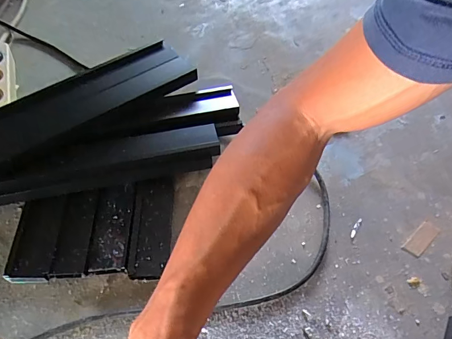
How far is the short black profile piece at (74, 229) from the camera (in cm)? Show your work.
Opposite edges: (83, 191), (67, 277)
Real size ≈ 11.0 cm
Size in the image = √((83 - 67)² + (277 - 191)²) = 87 px
Focal length ≈ 380 px
Distance from the camera = focal length × real size / size in the image = 380 × 11.0 / 87 = 48.0 cm
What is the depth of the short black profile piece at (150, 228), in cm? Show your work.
Opposite edges: (157, 178), (146, 280)
Real size ≈ 13.0 cm
Size in the image = √((157 - 146)² + (280 - 178)²) = 103 px
Distance from the camera = focal length × real size / size in the image = 380 × 13.0 / 103 = 48.0 cm
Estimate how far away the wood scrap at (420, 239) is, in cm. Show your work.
Opposite edges: (433, 223), (408, 252)
Real size ≈ 4.8 cm
Size in the image = √((433 - 408)² + (252 - 223)²) = 38 px
Distance from the camera = focal length × real size / size in the image = 380 × 4.8 / 38 = 48.0 cm
